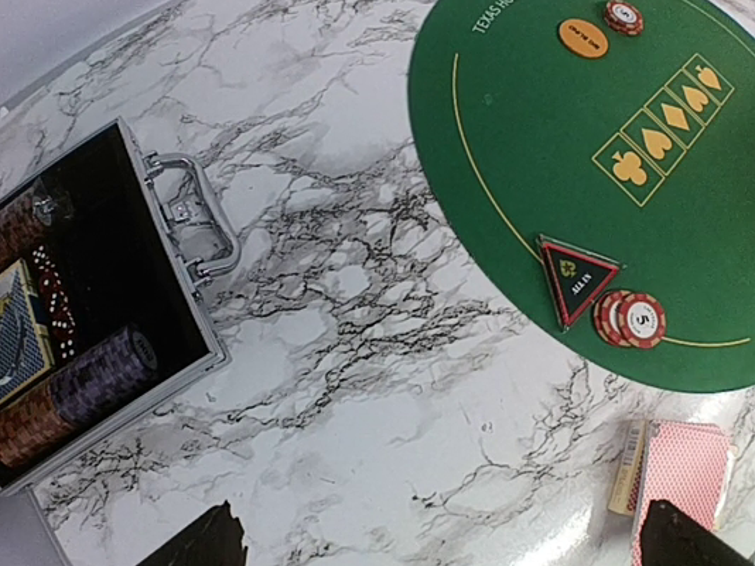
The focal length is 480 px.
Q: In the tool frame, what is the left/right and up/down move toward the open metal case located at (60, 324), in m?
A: To line the gripper up with the open metal case located at (60, 324) in its own frame, it should move 0.261 m to the left and 0.043 m down.
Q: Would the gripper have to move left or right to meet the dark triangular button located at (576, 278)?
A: Looks like right.
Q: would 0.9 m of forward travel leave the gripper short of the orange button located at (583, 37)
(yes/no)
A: no
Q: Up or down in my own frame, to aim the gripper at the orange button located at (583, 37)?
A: In gripper coordinates, the vertical direction toward the orange button located at (583, 37) is up.
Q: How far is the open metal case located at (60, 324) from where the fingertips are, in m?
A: roughly 0.310 m
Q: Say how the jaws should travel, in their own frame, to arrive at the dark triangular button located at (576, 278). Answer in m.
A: The gripper should go 0.097 m to the right, 0.041 m down and 0.236 m forward.
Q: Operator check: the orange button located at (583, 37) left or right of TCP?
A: I'm going with right.
